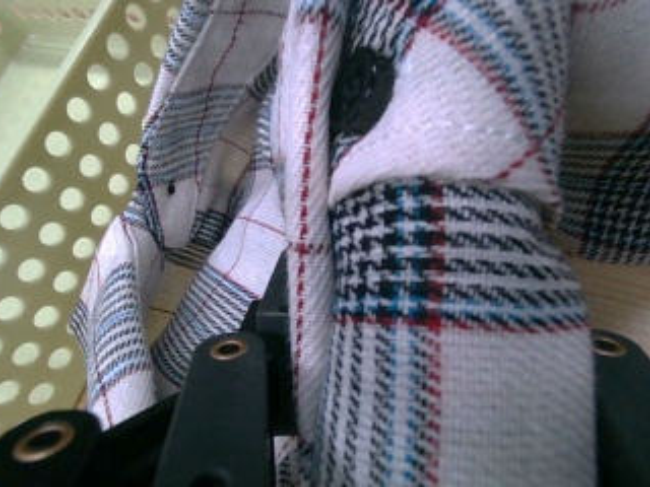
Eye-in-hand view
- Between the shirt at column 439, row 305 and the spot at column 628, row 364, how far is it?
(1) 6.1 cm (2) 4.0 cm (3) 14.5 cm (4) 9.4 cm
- (2)
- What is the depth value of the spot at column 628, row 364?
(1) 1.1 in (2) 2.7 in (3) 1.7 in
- (2)
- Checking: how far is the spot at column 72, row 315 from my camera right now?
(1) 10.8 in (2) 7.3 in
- (2)
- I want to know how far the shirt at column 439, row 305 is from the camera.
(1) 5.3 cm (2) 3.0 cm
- (1)
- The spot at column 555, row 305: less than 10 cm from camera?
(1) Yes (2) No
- (1)
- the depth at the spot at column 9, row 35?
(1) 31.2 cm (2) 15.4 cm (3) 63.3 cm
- (1)
